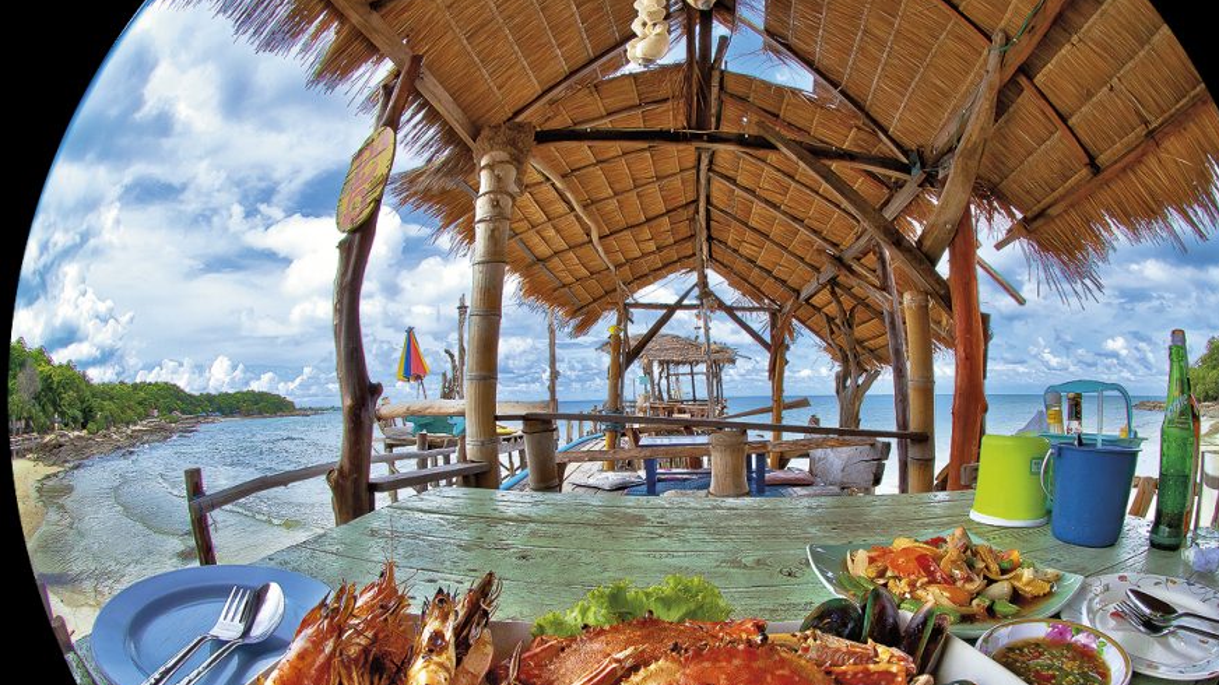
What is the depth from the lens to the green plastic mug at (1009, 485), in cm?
145.3
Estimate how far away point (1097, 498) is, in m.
1.43
